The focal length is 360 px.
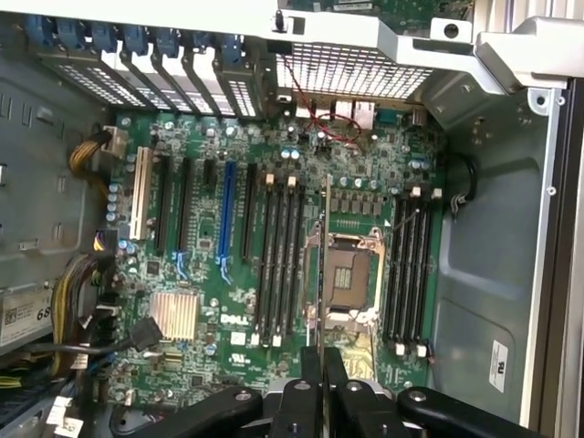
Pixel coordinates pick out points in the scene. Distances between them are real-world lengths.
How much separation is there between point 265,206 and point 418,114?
0.535ft

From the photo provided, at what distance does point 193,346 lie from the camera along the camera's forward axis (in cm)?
34.7

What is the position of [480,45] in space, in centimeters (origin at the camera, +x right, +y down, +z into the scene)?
(11.0, -10.3, 20.6)

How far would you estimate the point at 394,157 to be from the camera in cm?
34.9

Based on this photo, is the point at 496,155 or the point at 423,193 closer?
the point at 496,155

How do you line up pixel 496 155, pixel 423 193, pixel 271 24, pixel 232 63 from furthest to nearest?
pixel 423 193
pixel 496 155
pixel 232 63
pixel 271 24

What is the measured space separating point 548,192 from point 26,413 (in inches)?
15.57

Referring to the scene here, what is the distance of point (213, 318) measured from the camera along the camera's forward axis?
0.35 m

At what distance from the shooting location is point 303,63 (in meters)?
0.26

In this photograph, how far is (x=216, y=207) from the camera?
1.138ft

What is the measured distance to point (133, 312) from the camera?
34.7 centimetres

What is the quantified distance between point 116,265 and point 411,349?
29.1 cm

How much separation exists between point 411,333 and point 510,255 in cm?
14.2

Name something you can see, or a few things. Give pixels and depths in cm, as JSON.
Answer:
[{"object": "bare metal case floor", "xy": [493, 274], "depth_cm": 25.8}]

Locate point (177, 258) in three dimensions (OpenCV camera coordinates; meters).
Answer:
(-0.106, 0.033, 0.335)

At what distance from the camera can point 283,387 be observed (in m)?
0.10

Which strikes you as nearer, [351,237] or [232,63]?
[232,63]

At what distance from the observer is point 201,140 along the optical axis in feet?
1.14
